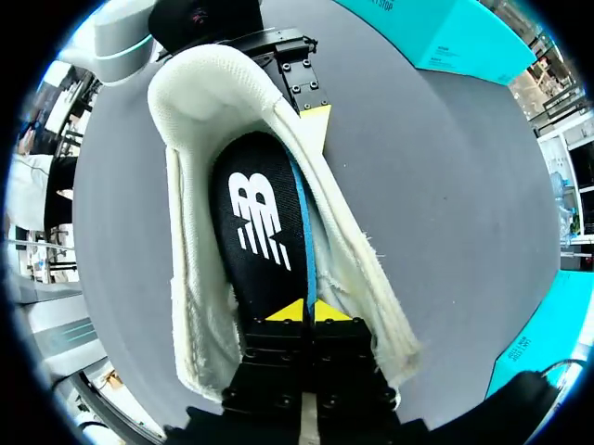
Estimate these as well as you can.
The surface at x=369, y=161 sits 15.3 centimeters from the camera.
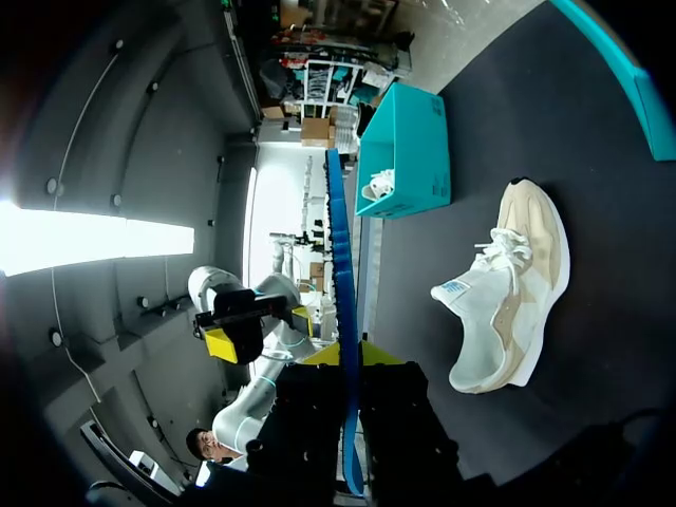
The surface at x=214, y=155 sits 376.6 centimeters from the camera.
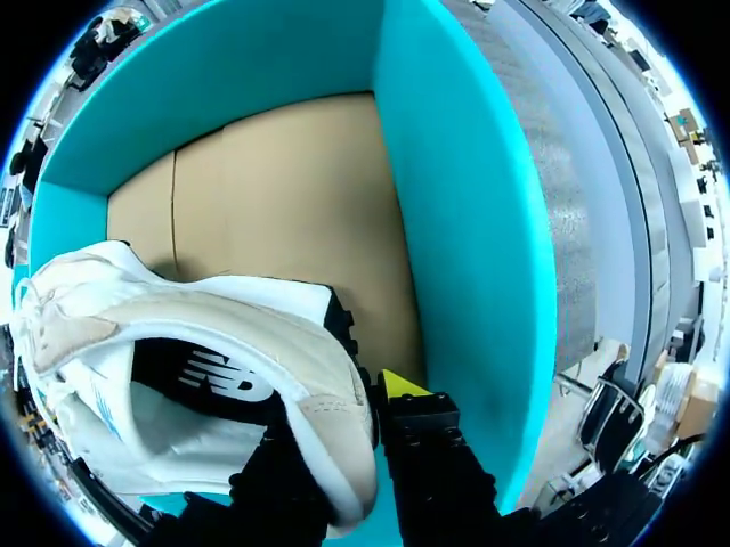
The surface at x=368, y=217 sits 17.8 centimeters from the camera.
